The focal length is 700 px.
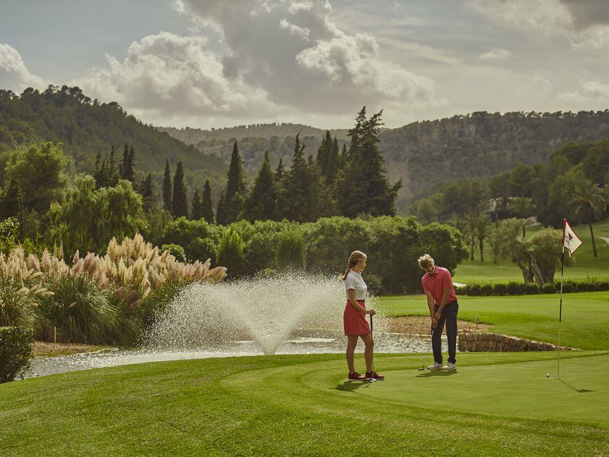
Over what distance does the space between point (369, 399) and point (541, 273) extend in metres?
71.7

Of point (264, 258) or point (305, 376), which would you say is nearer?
point (305, 376)

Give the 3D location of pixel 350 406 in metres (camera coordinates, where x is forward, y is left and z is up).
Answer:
(8.88, -0.59, -2.27)

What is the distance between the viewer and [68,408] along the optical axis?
1032 centimetres

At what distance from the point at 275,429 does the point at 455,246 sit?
68.7 meters

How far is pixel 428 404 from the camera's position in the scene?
28.4 feet

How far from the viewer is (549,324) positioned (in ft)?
94.7

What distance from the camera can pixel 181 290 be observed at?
28.0 meters

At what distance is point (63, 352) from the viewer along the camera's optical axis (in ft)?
71.0

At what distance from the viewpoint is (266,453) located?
7.71 m

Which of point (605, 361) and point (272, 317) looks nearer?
point (605, 361)

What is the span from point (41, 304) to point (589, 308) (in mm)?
27447

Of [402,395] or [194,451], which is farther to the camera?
[402,395]

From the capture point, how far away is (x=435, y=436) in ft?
24.5

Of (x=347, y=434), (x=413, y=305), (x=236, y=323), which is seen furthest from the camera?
(x=413, y=305)

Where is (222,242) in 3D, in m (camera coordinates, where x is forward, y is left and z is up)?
(57.73, 6.76, -1.20)

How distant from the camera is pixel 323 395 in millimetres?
9660

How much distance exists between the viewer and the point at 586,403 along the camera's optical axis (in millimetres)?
8281

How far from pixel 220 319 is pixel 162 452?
20.9 meters

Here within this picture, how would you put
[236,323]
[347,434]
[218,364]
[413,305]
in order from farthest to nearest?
[413,305] → [236,323] → [218,364] → [347,434]

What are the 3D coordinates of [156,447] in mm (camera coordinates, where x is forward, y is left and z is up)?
(8187, 1721, -2554)

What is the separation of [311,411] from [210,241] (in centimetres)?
6126

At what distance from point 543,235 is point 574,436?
7093cm
